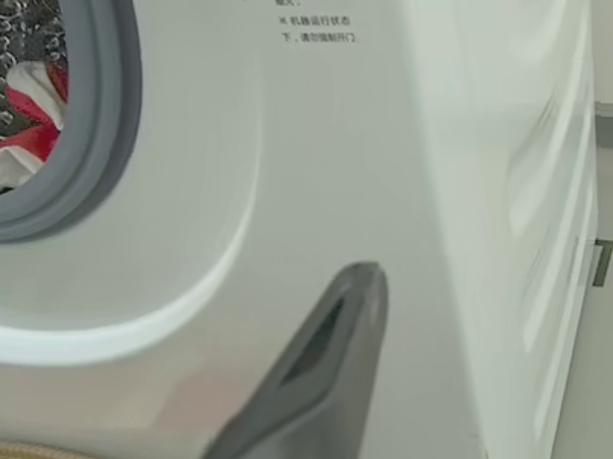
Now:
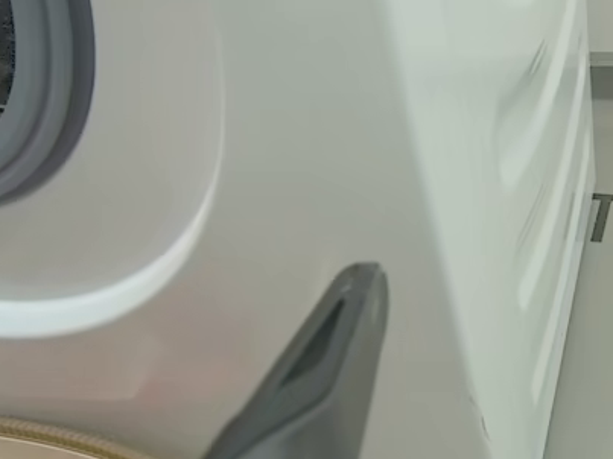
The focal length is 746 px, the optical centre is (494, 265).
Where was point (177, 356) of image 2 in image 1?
[197, 386]
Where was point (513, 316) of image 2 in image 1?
[518, 356]
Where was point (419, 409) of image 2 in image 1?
[427, 443]
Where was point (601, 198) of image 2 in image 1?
[603, 244]
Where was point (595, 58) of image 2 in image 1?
[600, 109]
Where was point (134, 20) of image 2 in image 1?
[180, 74]
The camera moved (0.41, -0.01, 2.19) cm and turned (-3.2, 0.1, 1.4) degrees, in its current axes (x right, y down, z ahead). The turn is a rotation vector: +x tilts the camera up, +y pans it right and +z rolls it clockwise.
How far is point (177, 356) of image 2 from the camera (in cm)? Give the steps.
In image 1: (197, 386)
Lens distortion: small
Corrected for the turn = (197, 386) rotated by (3.2, -0.1, -1.4) degrees = (200, 351)
Parallax in x = 200 - 177 = 23 px
Pixels from centre = 200 - 494 = -294 px
Depth = (focal length * move right - pixels from centre * move ahead) / parallax = (746 * 0.41 - (-294) * 2.19) / 23 = (305.86 - (-643.86)) / 23 = 949.72 / 23 = 41.3 cm
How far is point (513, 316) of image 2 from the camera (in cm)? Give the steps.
In image 1: (518, 356)
Lens distortion: small
Corrected for the turn = (518, 356) rotated by (3.2, -0.1, -1.4) degrees = (518, 313)
Parallax in x = 518 - 513 = 5 px, too small to triangulate
Depth: about 46.0 cm
